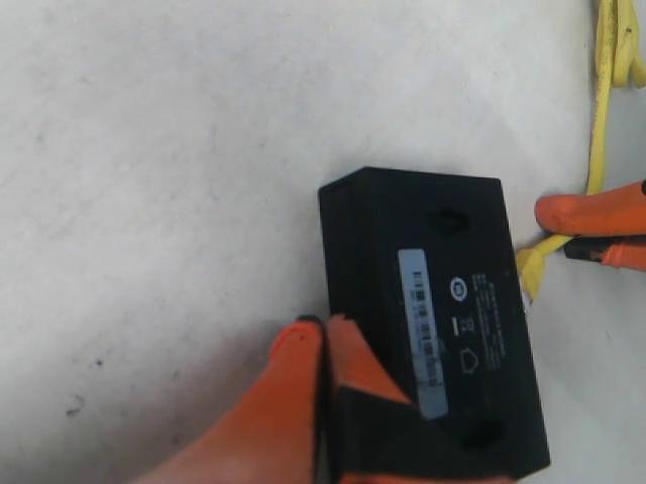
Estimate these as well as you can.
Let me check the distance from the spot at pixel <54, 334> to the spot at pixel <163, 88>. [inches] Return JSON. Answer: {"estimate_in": 2.3}
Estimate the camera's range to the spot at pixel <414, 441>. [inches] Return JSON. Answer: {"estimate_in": 2.8}
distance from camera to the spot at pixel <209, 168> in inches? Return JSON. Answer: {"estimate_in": 4.7}
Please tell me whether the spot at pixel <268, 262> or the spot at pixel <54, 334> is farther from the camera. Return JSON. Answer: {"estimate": "spot at pixel <268, 262>"}
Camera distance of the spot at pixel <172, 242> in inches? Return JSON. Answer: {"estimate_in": 4.3}
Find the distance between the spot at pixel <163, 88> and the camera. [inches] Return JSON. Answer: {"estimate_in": 4.6}
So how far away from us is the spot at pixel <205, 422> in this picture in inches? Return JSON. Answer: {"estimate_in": 4.2}
